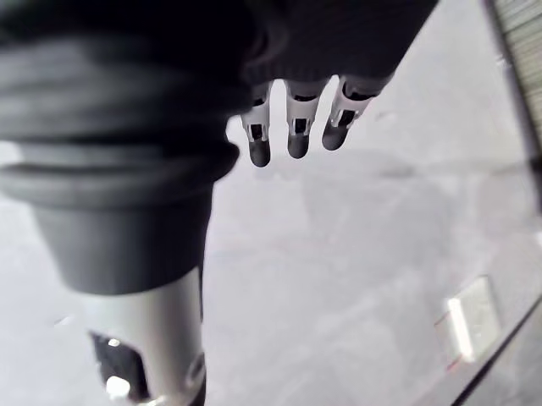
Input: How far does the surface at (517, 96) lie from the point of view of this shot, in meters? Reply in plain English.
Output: Its depth is about 0.491m.
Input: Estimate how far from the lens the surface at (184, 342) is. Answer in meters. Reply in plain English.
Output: I'd say 0.066m.
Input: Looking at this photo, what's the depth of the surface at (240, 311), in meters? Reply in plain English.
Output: Around 0.193m.
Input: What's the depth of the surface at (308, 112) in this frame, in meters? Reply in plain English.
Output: Around 0.122m.
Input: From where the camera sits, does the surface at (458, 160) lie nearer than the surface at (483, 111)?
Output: yep
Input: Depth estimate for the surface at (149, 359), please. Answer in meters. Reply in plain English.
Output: The depth is 0.060m.
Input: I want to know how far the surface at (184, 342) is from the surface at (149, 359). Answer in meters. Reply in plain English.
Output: approx 0.009m
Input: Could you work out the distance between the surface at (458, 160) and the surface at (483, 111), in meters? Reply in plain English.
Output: They're about 0.139m apart.
